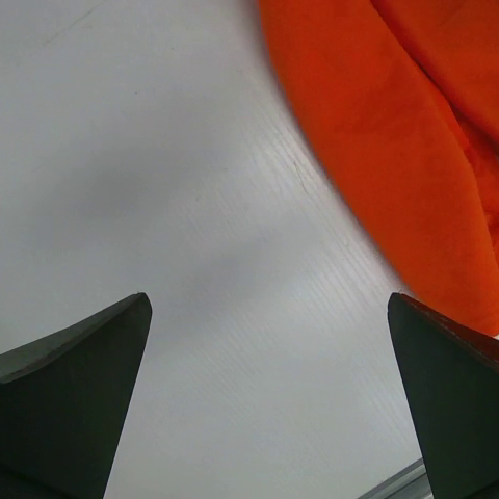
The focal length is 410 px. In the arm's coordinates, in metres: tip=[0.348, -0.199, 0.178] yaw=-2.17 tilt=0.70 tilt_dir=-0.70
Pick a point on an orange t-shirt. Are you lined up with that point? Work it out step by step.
Orange t-shirt: at (409, 158)
Where the gripper would land, going straight down: (251, 238)
Gap right in the image: about 0.108 m
Gap up in the image: about 0.058 m
Image right, in the arm's axes = (cos(yaw), sin(yaw)) = (cos(-2.17), sin(-2.17)) = (-0.564, -0.826)
Image up, in the arm's axes = (-sin(yaw), cos(yaw)) = (0.826, -0.564)
Move = gap right * image right + gap up * image up = 0.108 * (-0.564, -0.826) + 0.058 * (0.826, -0.564) = (-0.013, -0.122) m
Target = tip + move = (0.348, -0.199) + (-0.013, -0.122) = (0.335, -0.321) m
Distance to move = sqrt((-0.013)^2 + (-0.122)^2) = 0.123 m
Lined up (within 0.02 m)? 0.123 >= 0.02, so no
